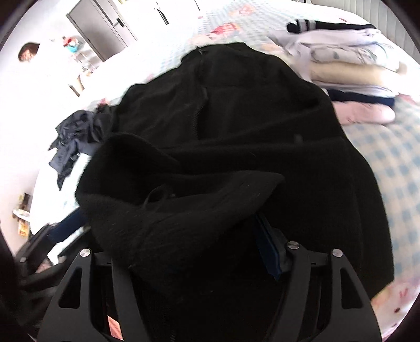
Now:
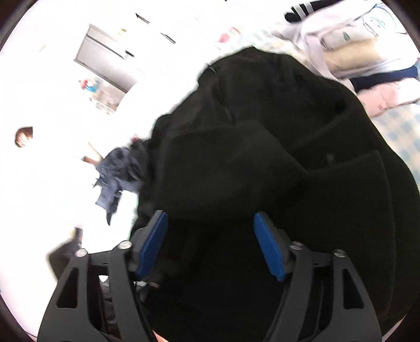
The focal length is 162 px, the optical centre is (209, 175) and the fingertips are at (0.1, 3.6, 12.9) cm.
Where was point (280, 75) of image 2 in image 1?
[264, 71]
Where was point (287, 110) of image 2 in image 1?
[262, 98]
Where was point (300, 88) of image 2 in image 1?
[280, 85]
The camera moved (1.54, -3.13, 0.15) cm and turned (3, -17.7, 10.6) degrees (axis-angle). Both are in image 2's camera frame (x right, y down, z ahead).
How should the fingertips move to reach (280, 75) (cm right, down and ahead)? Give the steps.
Match in image 1: (264, 71)
Lens distortion: too large to triangulate
Depth ≈ 19.5 cm
Right of the camera ≈ 10.9 cm
Down from the camera ≈ -15.3 cm
Offset = (right, down, depth) − fingertips = (10.9, -15.3, 19.5) − (0.1, 3.6, 12.9) = (10.8, -18.9, 6.6) cm
Between the fingers? no
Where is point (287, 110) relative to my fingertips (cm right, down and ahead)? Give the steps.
Match in image 1: (262, 98)
Lens distortion: too large to triangulate
Depth ≈ 17.5 cm
Right of the camera ≈ 9.9 cm
Down from the camera ≈ -8.1 cm
Offset = (right, down, depth) − fingertips = (9.9, -8.1, 17.5) − (0.1, 3.6, 12.9) = (9.8, -11.7, 4.6) cm
Between the fingers? no
